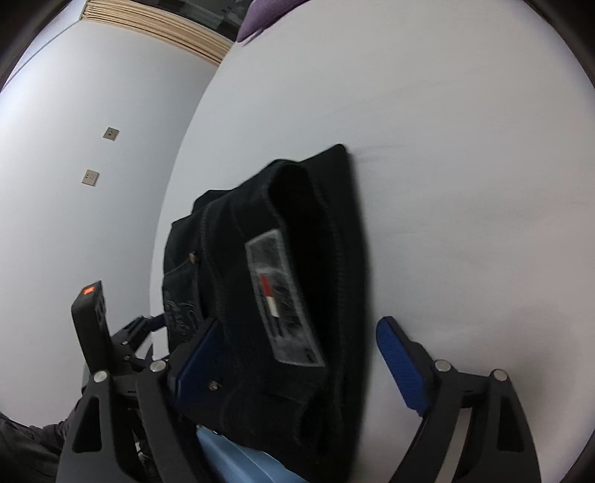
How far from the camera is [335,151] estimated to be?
12.4 cm

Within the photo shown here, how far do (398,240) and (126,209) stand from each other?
4.823 feet

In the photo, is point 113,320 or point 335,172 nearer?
point 335,172

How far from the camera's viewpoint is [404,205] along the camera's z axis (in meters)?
0.09

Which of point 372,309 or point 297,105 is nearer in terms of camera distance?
point 372,309

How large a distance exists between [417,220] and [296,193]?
2.52 inches

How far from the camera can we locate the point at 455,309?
3.02 inches

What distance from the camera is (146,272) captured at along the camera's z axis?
111.0 centimetres

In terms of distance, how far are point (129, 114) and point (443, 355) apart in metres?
1.98

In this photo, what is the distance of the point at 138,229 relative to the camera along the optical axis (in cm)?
111.3

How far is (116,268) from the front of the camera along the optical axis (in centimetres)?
96.4

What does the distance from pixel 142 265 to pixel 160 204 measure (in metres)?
0.42

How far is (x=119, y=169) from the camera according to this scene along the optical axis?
103.1 cm

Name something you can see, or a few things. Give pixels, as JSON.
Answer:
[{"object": "jeans", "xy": [298, 260]}]

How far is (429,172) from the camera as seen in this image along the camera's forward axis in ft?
0.28

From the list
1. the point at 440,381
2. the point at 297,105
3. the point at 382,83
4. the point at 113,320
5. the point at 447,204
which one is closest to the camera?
the point at 440,381

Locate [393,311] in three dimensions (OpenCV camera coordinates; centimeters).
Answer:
(4.4, 2.4, 9.7)

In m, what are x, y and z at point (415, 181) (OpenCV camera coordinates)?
(0.054, -0.036, 0.091)
